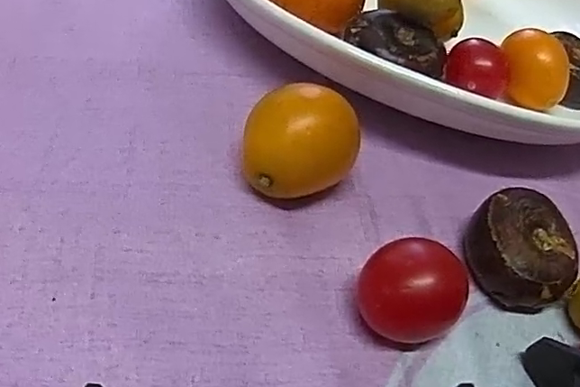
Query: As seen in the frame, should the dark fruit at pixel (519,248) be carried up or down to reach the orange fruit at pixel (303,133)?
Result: up
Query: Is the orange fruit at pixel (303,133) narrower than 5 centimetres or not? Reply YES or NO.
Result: YES.
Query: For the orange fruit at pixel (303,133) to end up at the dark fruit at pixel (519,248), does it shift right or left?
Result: right
